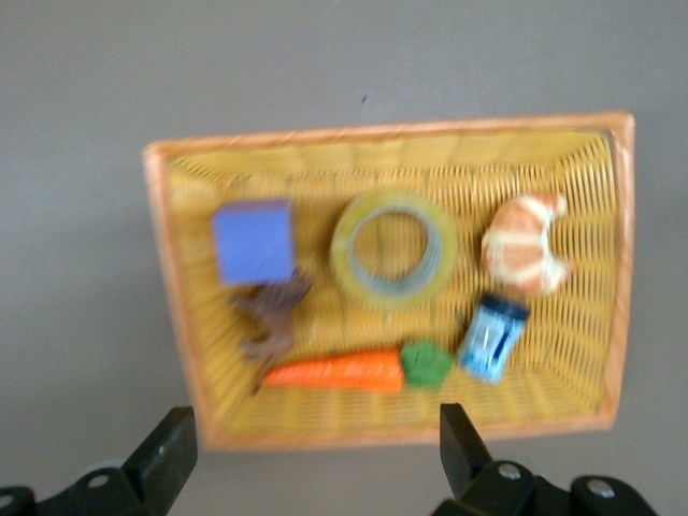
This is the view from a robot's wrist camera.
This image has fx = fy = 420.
Give a pixel on the tape, and its distance along the optical axis in centimetres.
(395, 249), 41 cm
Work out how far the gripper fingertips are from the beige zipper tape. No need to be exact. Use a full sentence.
I'd need a view that shows the beige zipper tape, and this one doesn't.
